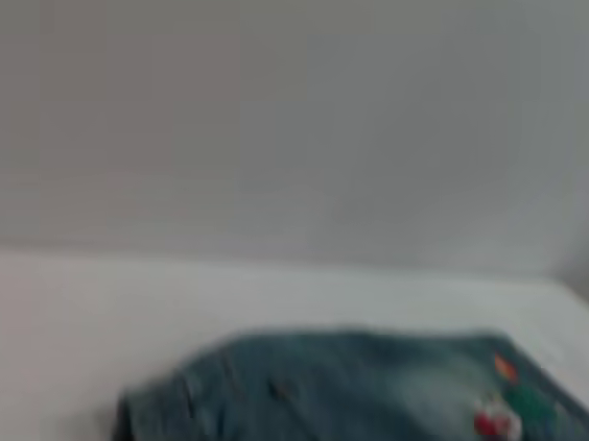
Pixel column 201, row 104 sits 56.6 cm from the camera.
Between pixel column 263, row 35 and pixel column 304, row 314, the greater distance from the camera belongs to pixel column 304, row 314.
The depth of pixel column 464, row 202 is 79.4 cm.
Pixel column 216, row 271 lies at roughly 67.0 cm from the camera.
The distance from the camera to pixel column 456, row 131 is 71.2 cm.
